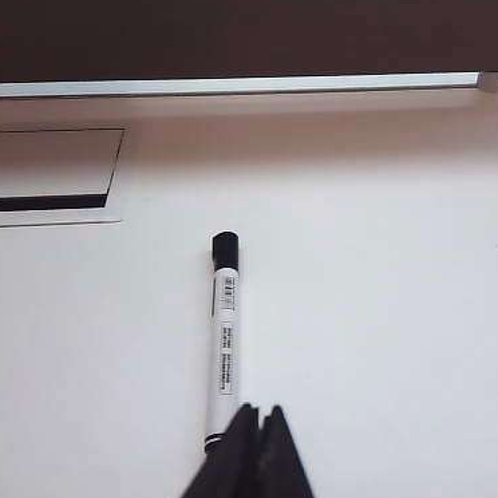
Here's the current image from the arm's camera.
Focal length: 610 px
Relative to my fingers, the black cap is on my left.
Lining my fingers up with the marker takes a sideways move of 1.7 in left.
From where the picture was taken, the black cap is about 15.3 in away.
Depth-wise, along the approach, the marker lies in front of the fingers by 5.8 in.
